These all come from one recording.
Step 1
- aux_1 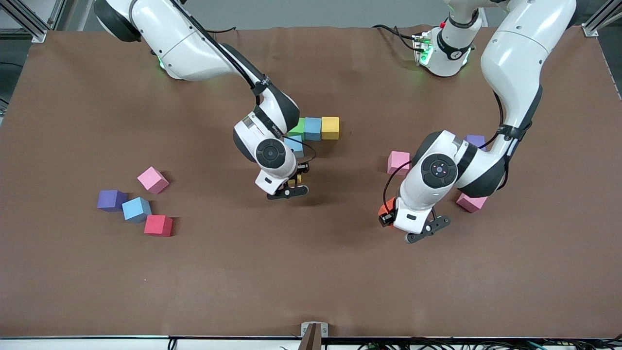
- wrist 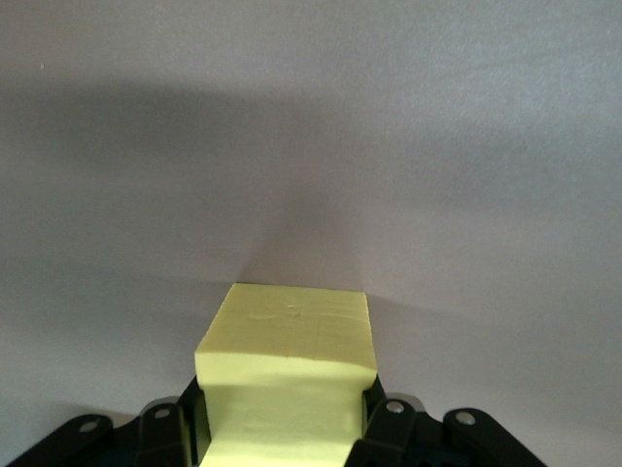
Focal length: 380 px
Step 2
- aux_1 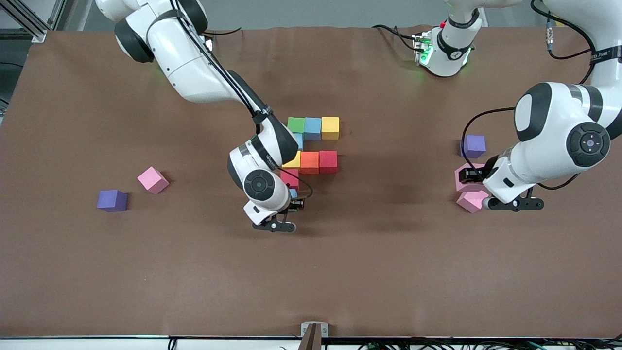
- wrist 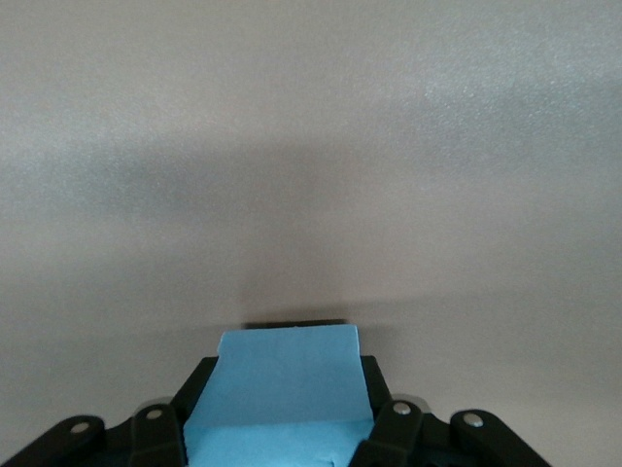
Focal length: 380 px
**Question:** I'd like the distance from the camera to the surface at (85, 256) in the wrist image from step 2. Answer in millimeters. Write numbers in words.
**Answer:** one hundred seventy-three millimetres

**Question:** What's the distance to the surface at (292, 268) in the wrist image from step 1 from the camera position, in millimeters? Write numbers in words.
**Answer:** one hundred seventy-two millimetres

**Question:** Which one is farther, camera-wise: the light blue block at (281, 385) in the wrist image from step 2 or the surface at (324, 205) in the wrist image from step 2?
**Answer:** the surface at (324, 205) in the wrist image from step 2

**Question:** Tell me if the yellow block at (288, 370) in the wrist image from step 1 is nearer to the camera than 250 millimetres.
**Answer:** yes

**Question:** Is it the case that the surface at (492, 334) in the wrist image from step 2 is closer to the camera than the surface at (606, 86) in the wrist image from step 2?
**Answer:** no

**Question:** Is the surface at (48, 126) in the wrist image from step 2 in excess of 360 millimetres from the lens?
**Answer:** no

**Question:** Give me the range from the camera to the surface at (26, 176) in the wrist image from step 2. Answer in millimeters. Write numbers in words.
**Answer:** one hundred sixty-six millimetres

